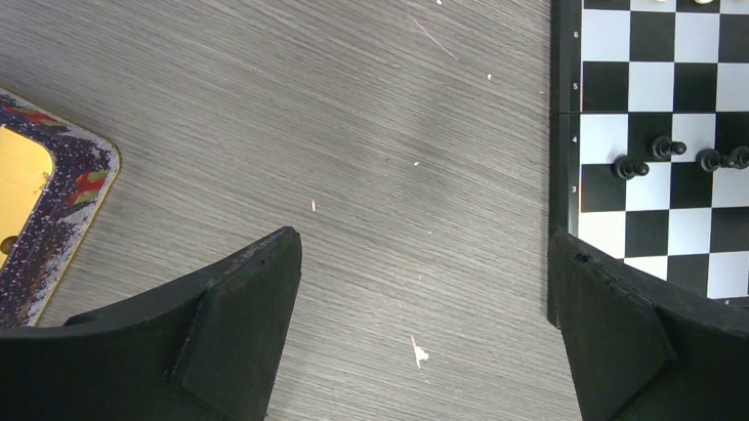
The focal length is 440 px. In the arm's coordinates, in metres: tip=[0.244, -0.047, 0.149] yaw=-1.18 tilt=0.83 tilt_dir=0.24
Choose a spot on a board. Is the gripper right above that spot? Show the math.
Board: pixel (729, 73)
Going straight down, the gripper lands at: (391, 203)
Gap right in the image ~ 0.221 m
Gap up in the image ~ 0.085 m
Image right, in the arm's axes = (cos(yaw), sin(yaw)) = (cos(-1.18), sin(-1.18)) = (0.381, -0.925)
Image up, in the arm's axes = (-sin(yaw), cos(yaw)) = (0.925, 0.381)
Move = gap right * image right + gap up * image up = 0.221 * (0.381, -0.925) + 0.085 * (0.925, 0.381) = (0.163, -0.172) m
Goal = tip + move = (0.244, -0.047) + (0.163, -0.172) = (0.407, -0.219) m
Length of the move = sqrt(0.163**2 + (-0.172)**2) = 0.237 m
Lined up (within 0.02 m)? 0.237 >= 0.02, so no
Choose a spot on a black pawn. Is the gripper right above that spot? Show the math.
Black pawn: pixel (628, 168)
Going straight down, the gripper lands at: (391, 203)
Gap right in the image ~ 0.148 m
Gap up in the image ~ 0.022 m
Image right, in the arm's axes = (cos(yaw), sin(yaw)) = (cos(-1.18), sin(-1.18)) = (0.381, -0.925)
Image up, in the arm's axes = (-sin(yaw), cos(yaw)) = (0.925, 0.381)
Move = gap right * image right + gap up * image up = 0.148 * (0.381, -0.925) + 0.022 * (0.925, 0.381) = (0.077, -0.129) m
Goal = tip + move = (0.244, -0.047) + (0.077, -0.129) = (0.321, -0.176) m
Length of the move = sqrt(0.077**2 + (-0.129)**2) = 0.150 m
Lined up (within 0.02 m)? 0.150 >= 0.02, so no
